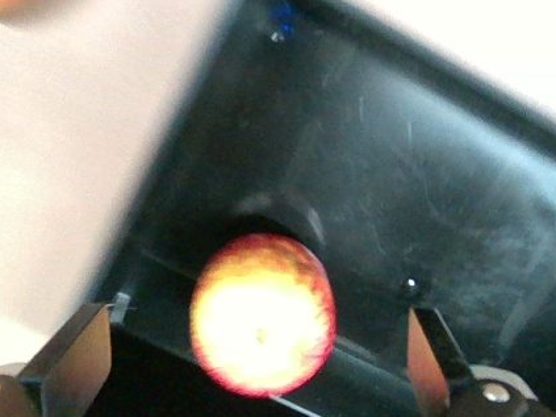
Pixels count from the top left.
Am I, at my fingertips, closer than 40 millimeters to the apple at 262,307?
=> No.
